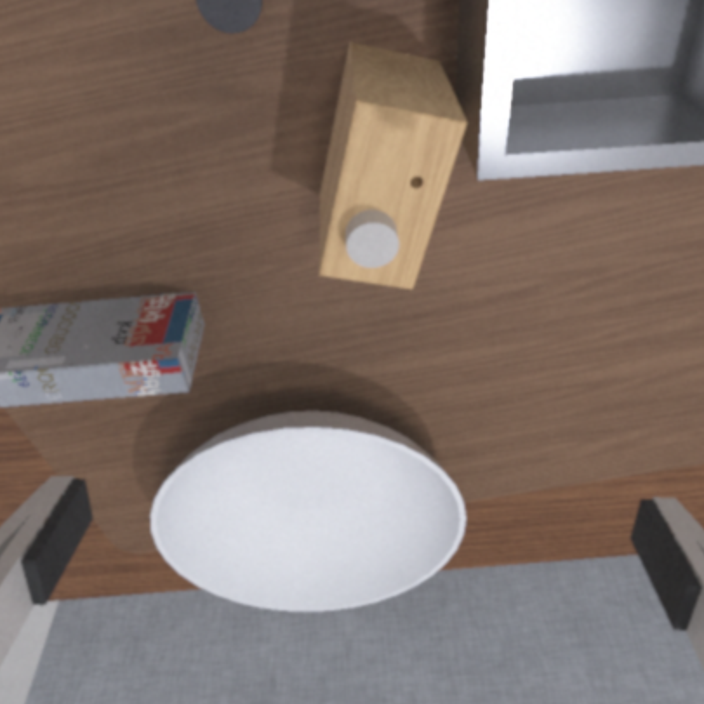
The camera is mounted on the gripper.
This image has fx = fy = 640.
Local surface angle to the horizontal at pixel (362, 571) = 55°
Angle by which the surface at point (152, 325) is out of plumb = 0°
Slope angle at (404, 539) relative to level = 48°
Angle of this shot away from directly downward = 41°
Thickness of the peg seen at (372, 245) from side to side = 0.7 in
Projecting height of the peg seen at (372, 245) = 0.4 in
